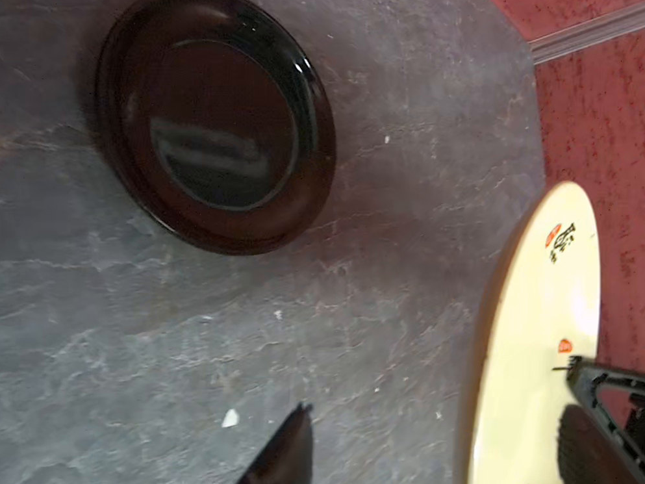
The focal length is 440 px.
When point (581, 293) and point (613, 80) are compared by camera distance, the farther is point (613, 80).
Relative to the camera, point (564, 28) sits at a depth of 718 mm.
A straight line from point (102, 12) to point (106, 45) would be 26 mm long.
